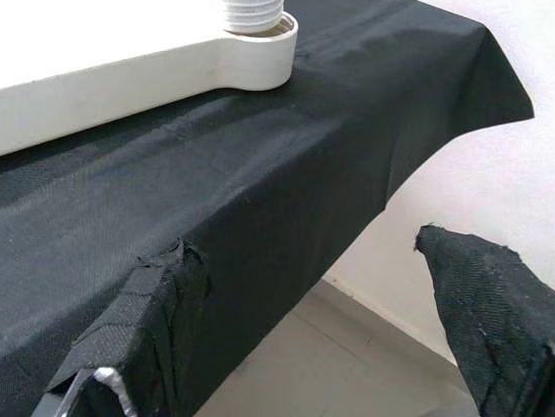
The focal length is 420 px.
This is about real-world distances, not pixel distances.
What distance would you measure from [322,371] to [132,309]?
0.872 meters

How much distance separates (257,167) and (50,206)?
0.351 ft

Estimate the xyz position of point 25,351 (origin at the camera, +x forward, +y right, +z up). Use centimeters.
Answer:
(16.0, -9.6, -5.4)

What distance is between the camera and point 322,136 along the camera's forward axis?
0.866 feet

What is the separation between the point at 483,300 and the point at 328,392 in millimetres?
856

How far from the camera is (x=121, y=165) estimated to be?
0.228 metres

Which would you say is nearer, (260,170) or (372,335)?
(260,170)

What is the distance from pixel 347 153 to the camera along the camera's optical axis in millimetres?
285

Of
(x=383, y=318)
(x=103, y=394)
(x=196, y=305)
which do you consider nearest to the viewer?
(x=103, y=394)

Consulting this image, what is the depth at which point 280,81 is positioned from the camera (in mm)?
287

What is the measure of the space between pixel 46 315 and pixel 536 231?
2.179 ft

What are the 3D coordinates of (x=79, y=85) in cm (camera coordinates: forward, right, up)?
(22.7, -10.8, 6.7)

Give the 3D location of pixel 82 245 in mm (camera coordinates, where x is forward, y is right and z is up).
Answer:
(192, -89, -17)

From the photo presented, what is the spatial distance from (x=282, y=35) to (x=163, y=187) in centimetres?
12.5

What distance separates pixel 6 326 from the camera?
162 millimetres

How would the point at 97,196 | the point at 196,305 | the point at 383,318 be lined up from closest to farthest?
the point at 196,305, the point at 97,196, the point at 383,318

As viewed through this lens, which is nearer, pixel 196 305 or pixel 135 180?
pixel 196 305

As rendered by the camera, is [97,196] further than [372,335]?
No

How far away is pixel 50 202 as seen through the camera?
20.7 centimetres

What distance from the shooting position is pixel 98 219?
203 mm

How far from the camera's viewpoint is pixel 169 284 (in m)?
0.083

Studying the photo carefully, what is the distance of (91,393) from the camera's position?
0.062m

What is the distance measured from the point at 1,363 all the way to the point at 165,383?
116mm
